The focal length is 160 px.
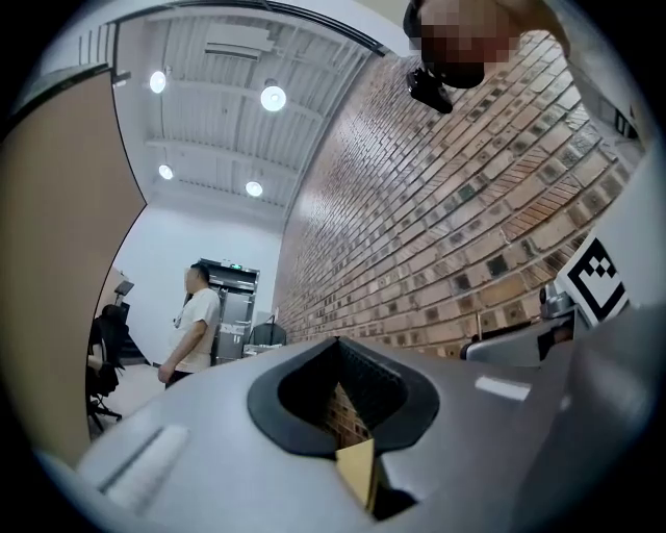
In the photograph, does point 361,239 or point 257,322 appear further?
point 257,322

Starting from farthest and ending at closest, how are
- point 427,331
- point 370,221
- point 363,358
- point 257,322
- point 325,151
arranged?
point 257,322, point 325,151, point 370,221, point 427,331, point 363,358

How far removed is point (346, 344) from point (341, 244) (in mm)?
1006

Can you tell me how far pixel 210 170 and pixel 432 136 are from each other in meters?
6.001

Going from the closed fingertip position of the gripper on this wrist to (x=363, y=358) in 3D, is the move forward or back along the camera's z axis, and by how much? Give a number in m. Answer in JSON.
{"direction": "back", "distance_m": 0.026}

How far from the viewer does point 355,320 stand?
0.763m

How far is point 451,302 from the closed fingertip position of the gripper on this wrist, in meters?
0.427

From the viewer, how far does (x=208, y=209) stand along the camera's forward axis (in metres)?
4.193

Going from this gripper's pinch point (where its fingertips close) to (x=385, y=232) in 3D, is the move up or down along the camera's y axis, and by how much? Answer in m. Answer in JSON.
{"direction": "up", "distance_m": 0.200}

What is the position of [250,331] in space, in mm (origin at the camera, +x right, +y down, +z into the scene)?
(-2178, 1754, 3617)

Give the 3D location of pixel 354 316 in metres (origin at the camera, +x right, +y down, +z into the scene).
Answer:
(0.104, 0.272, 0.779)

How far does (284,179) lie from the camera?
4.618 m

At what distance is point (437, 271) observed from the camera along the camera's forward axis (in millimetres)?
440

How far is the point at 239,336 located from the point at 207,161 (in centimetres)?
522.2

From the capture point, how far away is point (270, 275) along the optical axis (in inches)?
176.85

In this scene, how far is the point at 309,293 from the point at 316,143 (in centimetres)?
390.1

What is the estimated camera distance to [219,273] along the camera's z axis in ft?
12.442

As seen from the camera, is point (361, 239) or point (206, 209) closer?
point (361, 239)

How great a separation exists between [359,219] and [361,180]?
12.37 inches

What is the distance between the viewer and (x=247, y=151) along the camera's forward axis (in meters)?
3.637

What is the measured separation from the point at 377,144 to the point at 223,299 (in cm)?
456.2

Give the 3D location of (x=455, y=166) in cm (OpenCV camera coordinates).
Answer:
(42.3, -34.4, 41.3)

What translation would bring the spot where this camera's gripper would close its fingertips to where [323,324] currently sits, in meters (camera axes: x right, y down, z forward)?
(-0.087, 0.380, 0.975)

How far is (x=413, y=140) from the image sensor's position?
0.603 meters

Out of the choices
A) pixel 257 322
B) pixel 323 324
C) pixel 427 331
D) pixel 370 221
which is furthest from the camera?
pixel 257 322

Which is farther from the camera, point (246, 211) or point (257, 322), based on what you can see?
point (246, 211)

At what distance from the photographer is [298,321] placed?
5.383 ft
